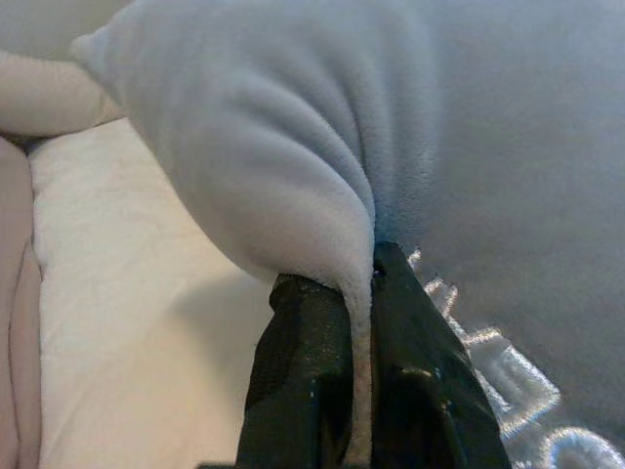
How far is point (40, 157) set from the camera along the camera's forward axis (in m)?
0.800

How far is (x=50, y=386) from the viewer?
32.7 cm

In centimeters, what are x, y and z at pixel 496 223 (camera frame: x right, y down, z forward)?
(4.2, -0.3, 9.2)

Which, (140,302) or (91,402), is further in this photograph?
(140,302)

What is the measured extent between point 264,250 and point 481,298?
5.0cm

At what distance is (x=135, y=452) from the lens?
0.890ft

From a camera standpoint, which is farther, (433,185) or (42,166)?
(42,166)

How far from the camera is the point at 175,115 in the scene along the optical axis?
11.3cm

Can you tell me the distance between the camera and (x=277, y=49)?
97mm

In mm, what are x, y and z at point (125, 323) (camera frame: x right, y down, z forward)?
(-176, 80, 371)

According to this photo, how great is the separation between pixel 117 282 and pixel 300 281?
40.5 cm

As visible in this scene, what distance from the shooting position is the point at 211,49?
10.6 centimetres

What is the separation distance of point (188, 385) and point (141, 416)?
0.038 meters

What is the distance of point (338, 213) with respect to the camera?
3.07 inches

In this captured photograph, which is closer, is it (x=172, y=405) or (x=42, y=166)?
(x=172, y=405)

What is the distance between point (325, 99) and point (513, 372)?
0.232 ft

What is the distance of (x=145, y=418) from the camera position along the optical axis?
290 millimetres

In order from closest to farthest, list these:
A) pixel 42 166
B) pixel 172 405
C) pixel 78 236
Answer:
pixel 172 405 < pixel 78 236 < pixel 42 166

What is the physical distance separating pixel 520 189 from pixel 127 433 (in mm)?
303

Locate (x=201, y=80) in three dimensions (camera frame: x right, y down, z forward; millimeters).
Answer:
(-30, -41, 105)

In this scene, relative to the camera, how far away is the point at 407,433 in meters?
0.061

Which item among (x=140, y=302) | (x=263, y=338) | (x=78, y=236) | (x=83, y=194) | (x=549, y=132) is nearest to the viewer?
(x=263, y=338)
